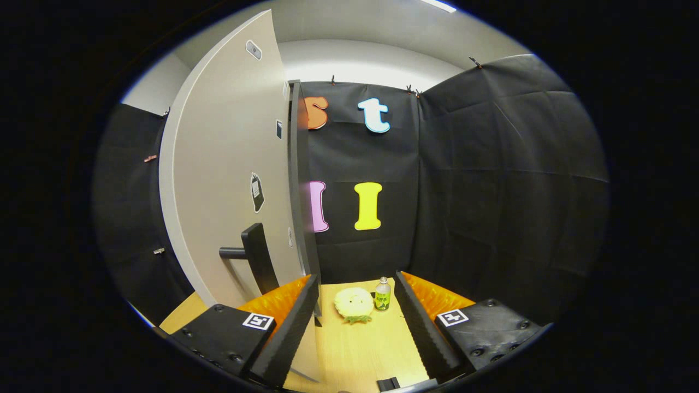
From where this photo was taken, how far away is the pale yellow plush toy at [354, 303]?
24.0 inches
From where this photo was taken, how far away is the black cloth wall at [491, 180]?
23.0 inches
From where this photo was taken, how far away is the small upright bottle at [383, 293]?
23.9 inches
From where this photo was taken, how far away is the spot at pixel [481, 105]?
20.7 inches
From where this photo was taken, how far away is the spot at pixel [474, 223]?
26.6 inches
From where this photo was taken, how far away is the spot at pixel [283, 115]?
13.4 inches
